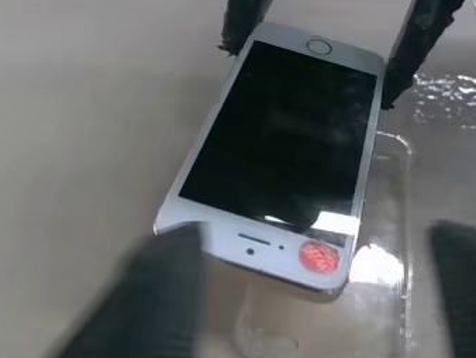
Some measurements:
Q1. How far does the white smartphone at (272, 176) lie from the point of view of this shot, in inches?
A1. about 7.1 inches

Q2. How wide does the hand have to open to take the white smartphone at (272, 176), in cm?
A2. about 5.8 centimetres

